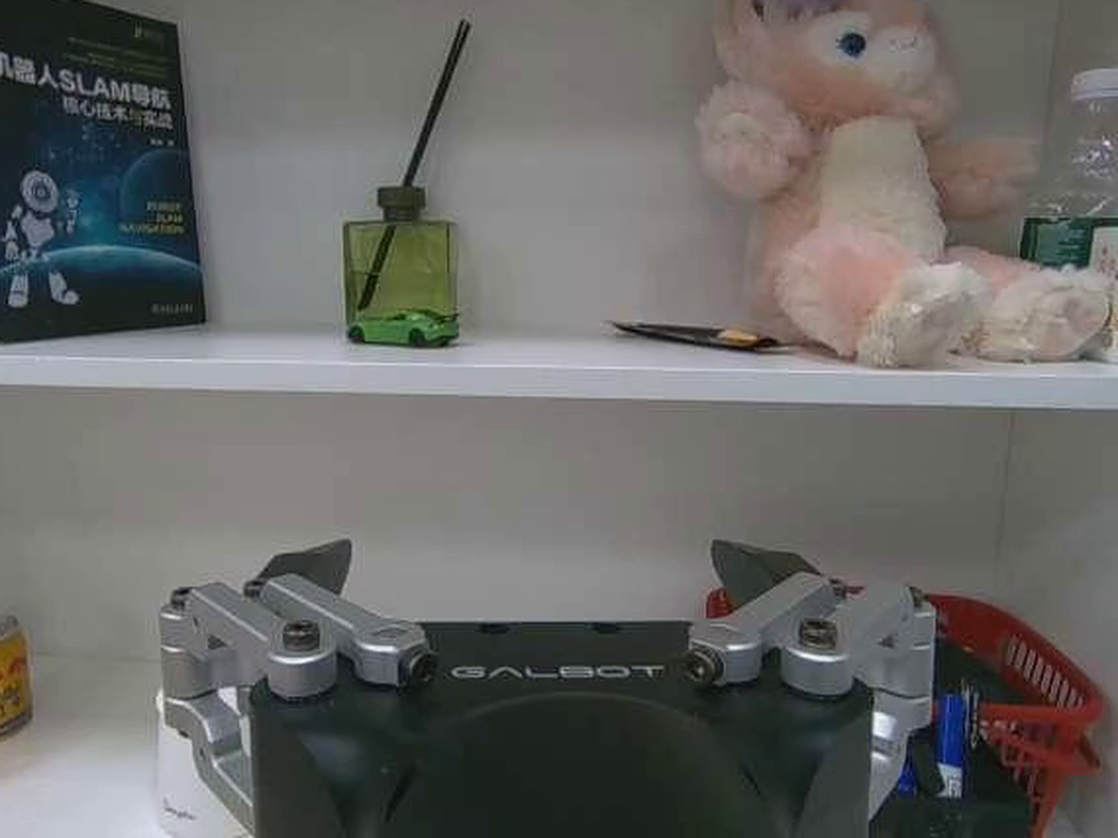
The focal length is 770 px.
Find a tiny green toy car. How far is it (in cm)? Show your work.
Location: (418, 326)
Edge pixels: (350, 328), (457, 328)
Size in pixels = 457 - 350 = 107 px
Actual size: about 7.3 cm
Distance = focal length * actual size / size in pixels = 770 * 7.3 / 107 = 52.5 cm
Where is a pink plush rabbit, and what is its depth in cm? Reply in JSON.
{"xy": [824, 130], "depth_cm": 51.6}
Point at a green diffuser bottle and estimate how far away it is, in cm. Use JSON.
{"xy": [401, 254], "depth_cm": 63.3}
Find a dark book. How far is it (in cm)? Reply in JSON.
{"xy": [55, 87], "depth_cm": 56.4}
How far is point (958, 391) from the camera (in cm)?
41.2
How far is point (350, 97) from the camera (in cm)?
65.5
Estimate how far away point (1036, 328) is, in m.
0.441
